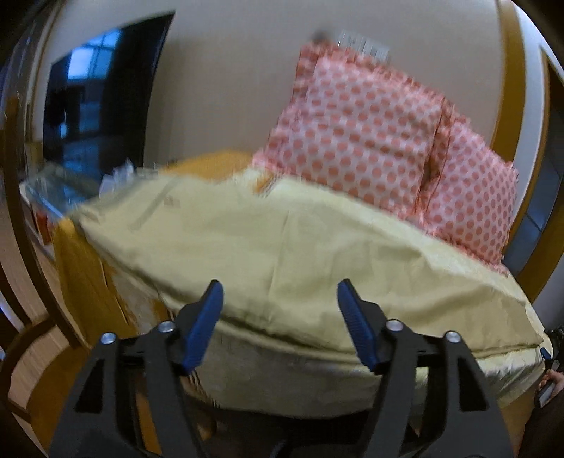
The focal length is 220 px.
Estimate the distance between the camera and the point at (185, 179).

30 centimetres

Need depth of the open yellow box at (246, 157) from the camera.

No open yellow box in this image

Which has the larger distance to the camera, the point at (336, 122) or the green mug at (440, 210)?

Green mug not found

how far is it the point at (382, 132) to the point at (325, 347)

55 centimetres

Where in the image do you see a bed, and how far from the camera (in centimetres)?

(282, 381), 18 centimetres

